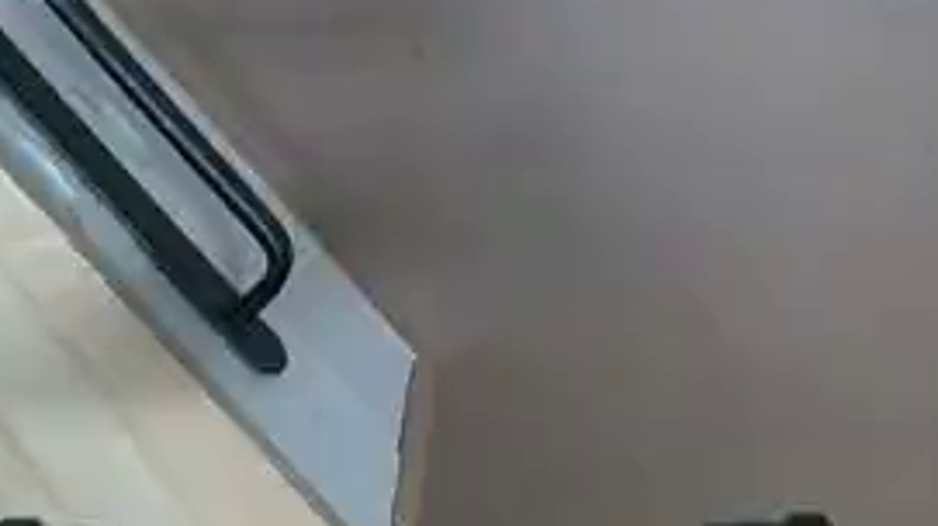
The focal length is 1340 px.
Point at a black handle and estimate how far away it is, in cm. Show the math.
Pixel: (230, 306)
Opposite edges: (52, 138), (137, 63)
Size in the image = sqrt((137 - 52)^2 + (138 - 63)^2) = 113 px
Physical size: about 3.6 cm
Depth = focal length * physical size / size in the image = 1340 * 3.6 / 113 = 42.7 cm
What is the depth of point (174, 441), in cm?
40.1
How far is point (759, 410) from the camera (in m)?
0.619
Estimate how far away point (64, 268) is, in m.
0.389
